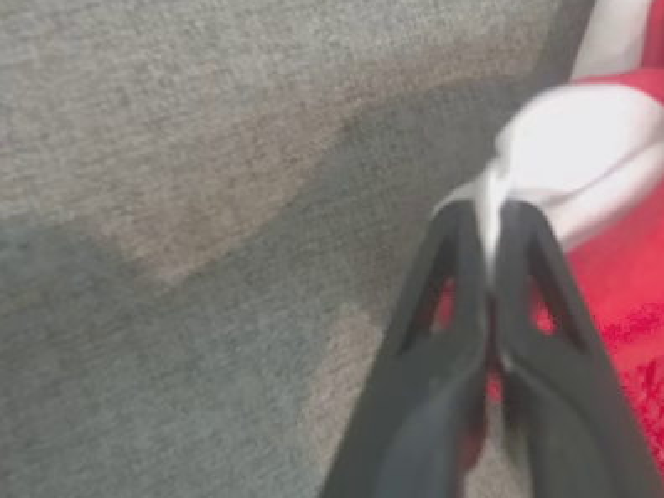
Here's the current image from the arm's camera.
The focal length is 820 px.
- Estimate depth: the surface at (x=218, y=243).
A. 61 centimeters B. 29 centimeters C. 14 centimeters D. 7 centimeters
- C
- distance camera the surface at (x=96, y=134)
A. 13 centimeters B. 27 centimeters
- A
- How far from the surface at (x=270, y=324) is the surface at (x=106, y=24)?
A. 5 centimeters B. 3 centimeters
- A
